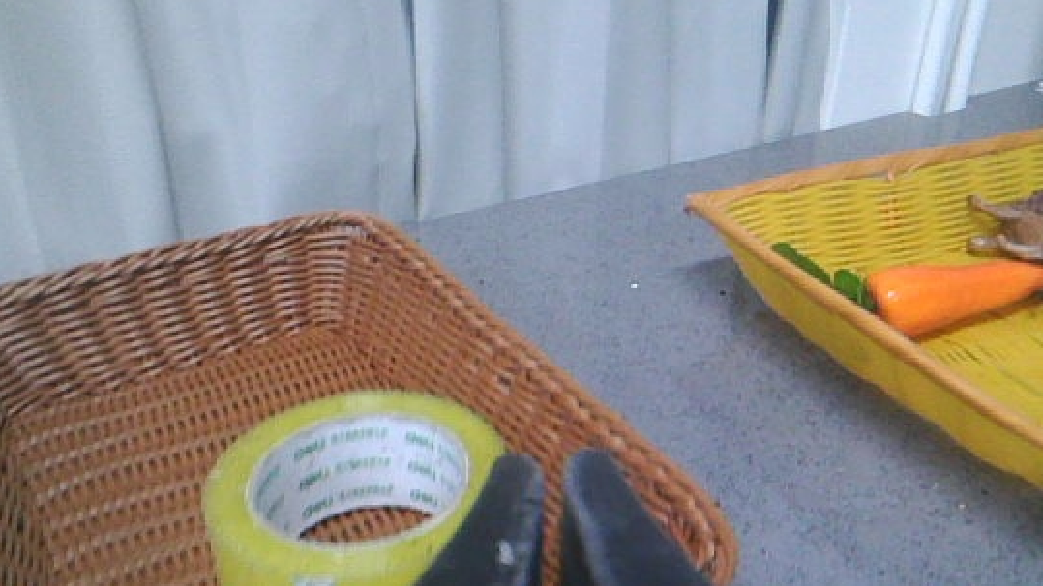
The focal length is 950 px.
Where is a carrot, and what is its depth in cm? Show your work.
Position in the image: (920, 296)
Edge pixels: (957, 266), (960, 322)
Size in the image = sqrt((960 - 957)**2 + (322 - 266)**2) = 56 px
Physical size ~ 3.2 cm
Depth = focal length * physical size / size in the image = 950 * 3.2 / 56 = 54.3 cm
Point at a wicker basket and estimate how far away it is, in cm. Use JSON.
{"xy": [93, 387], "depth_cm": 47.8}
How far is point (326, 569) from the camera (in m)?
0.308
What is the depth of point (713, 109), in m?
0.814
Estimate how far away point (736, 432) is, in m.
0.481
